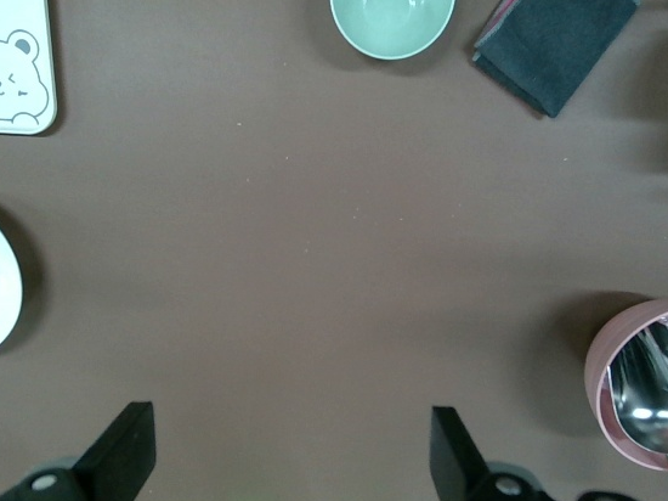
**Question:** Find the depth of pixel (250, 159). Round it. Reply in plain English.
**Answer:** Seen from the camera, pixel (250, 159) lies at a depth of 54 centimetres.

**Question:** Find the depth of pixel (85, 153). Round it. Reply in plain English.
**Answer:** Seen from the camera, pixel (85, 153) lies at a depth of 54 centimetres.

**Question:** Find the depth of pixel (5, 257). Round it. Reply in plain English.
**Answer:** Seen from the camera, pixel (5, 257) lies at a depth of 55 centimetres.

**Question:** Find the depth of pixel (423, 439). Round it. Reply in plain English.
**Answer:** Seen from the camera, pixel (423, 439) lies at a depth of 63 centimetres.

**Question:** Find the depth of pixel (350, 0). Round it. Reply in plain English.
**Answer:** Seen from the camera, pixel (350, 0) lies at a depth of 48 centimetres.

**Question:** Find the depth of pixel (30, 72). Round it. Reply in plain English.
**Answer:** Seen from the camera, pixel (30, 72) lies at a depth of 51 centimetres.

